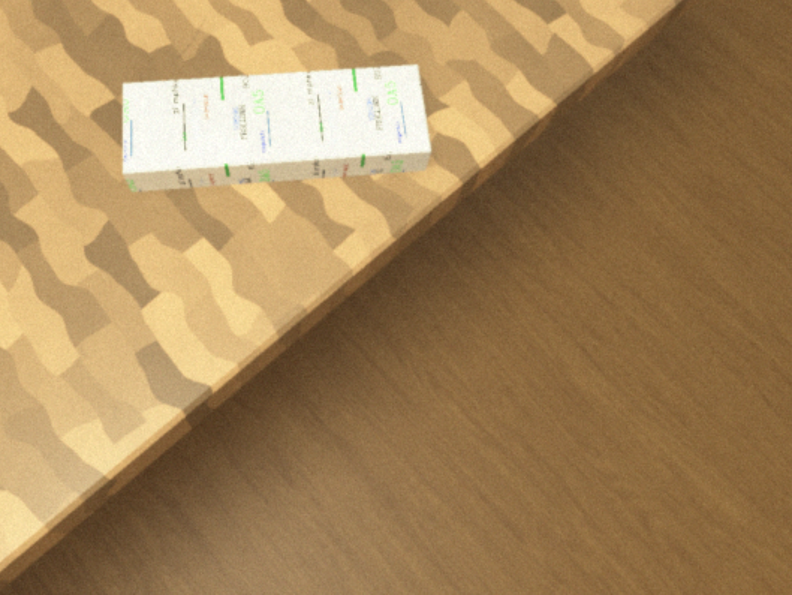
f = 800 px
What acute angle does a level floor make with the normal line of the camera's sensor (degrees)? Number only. 72
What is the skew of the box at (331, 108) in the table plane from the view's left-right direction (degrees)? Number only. 7
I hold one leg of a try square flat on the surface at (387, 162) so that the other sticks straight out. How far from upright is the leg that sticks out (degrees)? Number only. 90
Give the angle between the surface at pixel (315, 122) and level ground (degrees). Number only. 0
